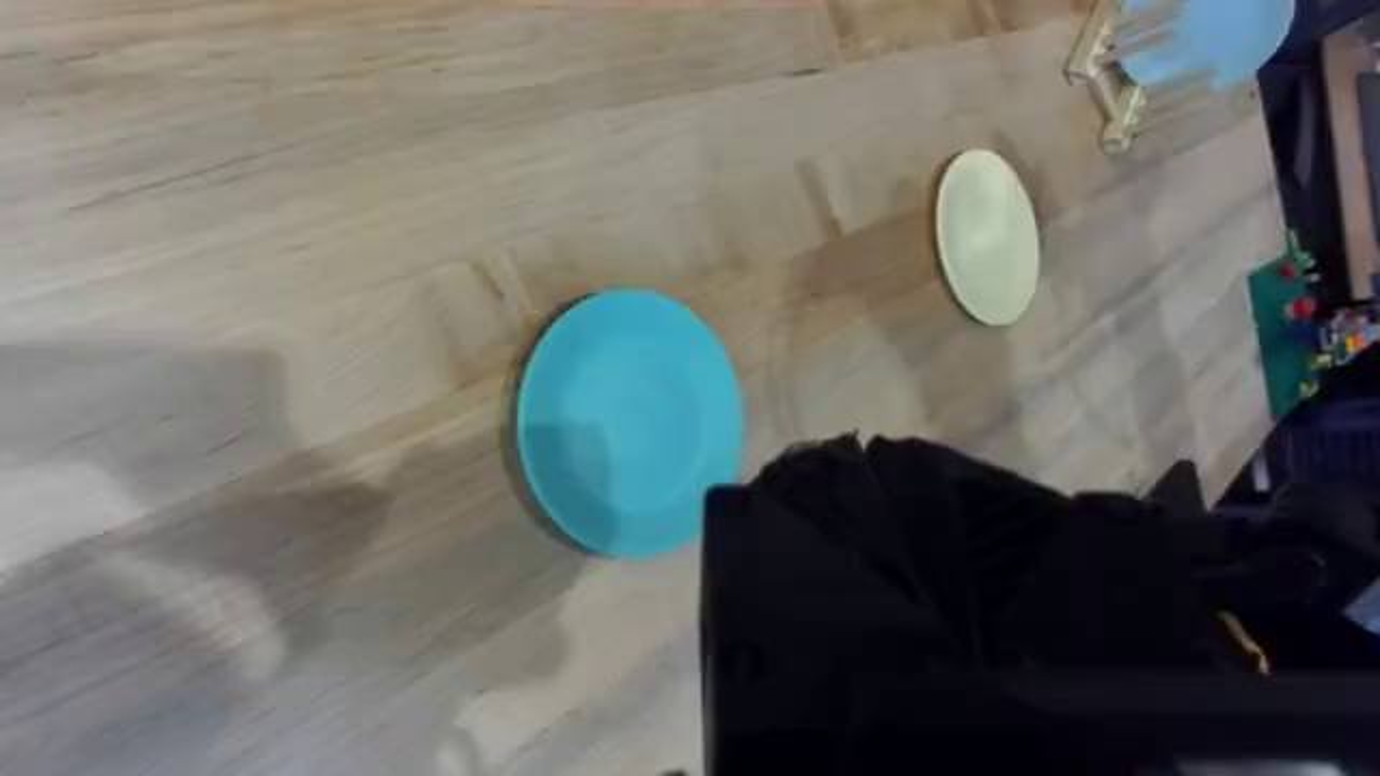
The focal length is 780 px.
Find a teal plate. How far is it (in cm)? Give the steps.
Location: (630, 397)
Opposite edges: (629, 292), (629, 557)
Span in pixels = 557 − 292 = 265 px
Physical span ≈ 11.3 cm
Distance = focal length × physical span ÷ span in pixels = 780 × 11.3 ÷ 265 = 33.3 cm
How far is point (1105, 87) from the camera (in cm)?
62.1
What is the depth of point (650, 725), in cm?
34.1
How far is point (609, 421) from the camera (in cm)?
33.4
